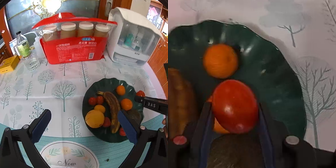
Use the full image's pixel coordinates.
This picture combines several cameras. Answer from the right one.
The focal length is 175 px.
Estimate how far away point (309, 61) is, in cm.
21.2
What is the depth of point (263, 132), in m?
0.092
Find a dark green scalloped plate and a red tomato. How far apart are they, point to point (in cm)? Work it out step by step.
Dark green scalloped plate: pixel (272, 62), depth ≈ 19.8 cm
Red tomato: pixel (235, 106), depth ≈ 10.3 cm
Difference in the image plane ≈ 5.0 cm
Depth difference = 19.8 - 10.3 = 9.5 cm
Total distance = √(difference in the image plane² + depth difference²) = √(5.0² + 9.5²) = 10.7 cm
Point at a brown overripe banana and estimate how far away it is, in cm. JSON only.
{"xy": [179, 102], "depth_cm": 17.6}
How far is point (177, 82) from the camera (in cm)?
18.8
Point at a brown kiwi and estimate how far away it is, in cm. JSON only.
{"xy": [234, 165], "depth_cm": 13.4}
